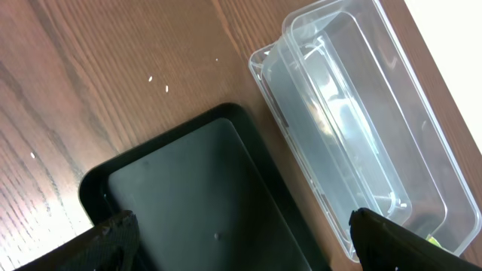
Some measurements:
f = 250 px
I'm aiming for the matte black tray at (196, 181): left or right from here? left
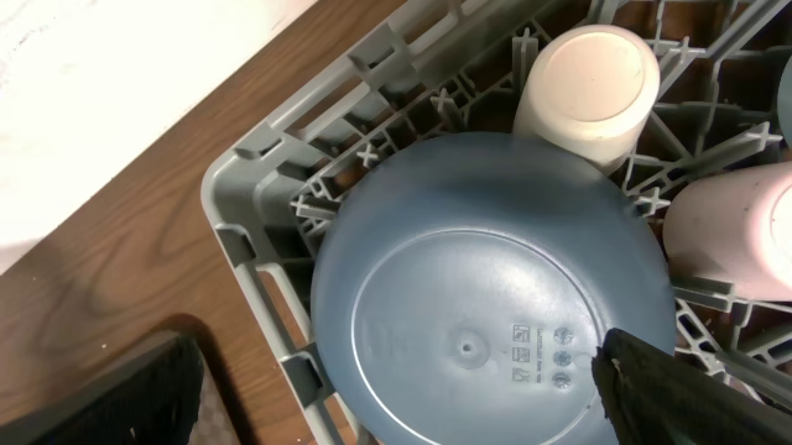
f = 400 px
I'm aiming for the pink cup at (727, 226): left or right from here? right
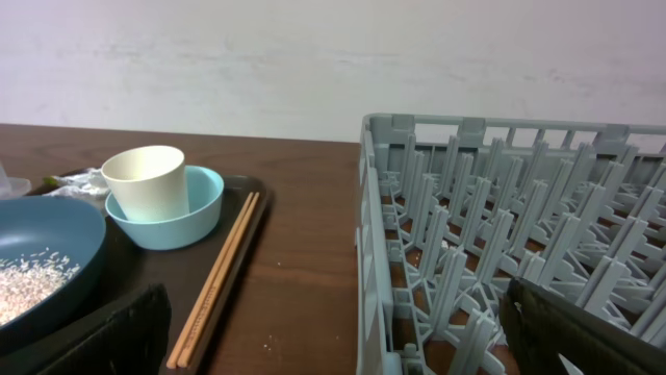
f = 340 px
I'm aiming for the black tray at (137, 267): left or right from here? left
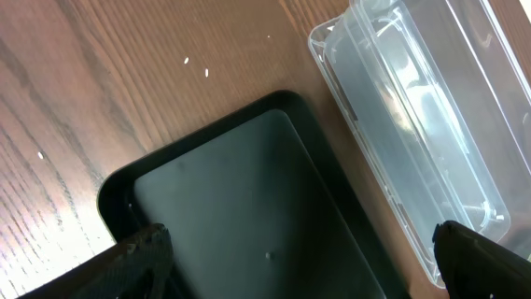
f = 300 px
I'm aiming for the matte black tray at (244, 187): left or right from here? left
